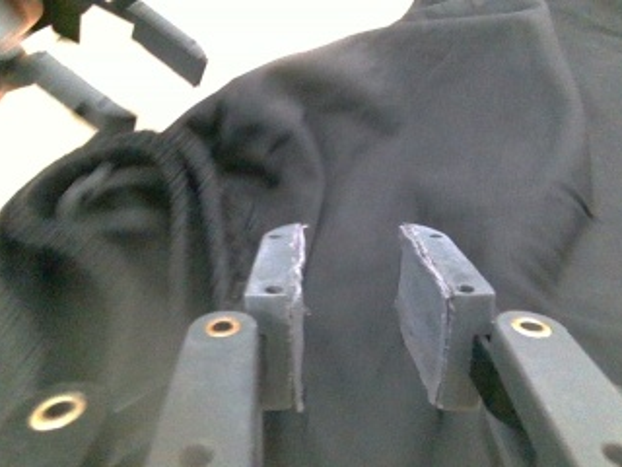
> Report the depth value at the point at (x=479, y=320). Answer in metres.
0.073 metres or so.
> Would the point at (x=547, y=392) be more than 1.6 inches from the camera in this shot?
yes
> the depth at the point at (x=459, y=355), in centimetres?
7.6 centimetres or so.
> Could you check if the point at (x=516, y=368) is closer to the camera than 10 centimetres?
yes
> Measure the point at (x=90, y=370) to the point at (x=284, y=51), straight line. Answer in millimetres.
Straight line: 248 millimetres.
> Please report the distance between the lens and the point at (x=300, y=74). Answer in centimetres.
Its depth is about 24.2 centimetres.
